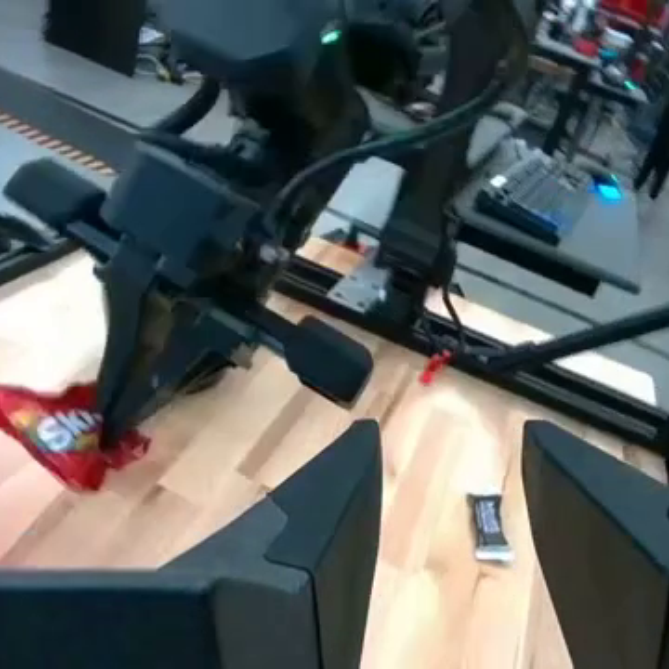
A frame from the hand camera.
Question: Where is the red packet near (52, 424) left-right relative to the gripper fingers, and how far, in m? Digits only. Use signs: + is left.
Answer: 0.163

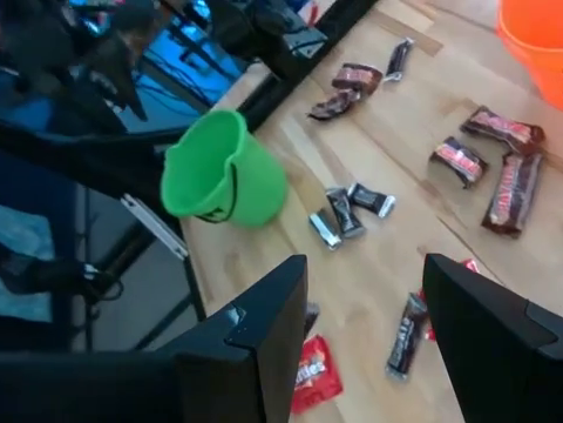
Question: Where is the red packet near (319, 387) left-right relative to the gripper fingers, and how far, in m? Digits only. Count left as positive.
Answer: 0.035

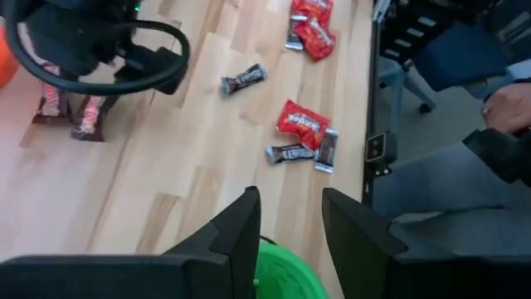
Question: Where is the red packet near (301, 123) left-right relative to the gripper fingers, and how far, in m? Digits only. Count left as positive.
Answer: -0.044

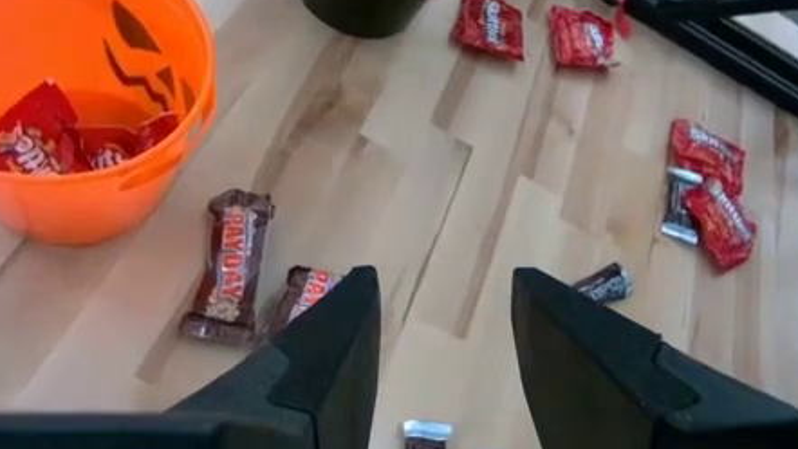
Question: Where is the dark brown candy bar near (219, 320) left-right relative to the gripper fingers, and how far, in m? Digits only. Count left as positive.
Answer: 0.112

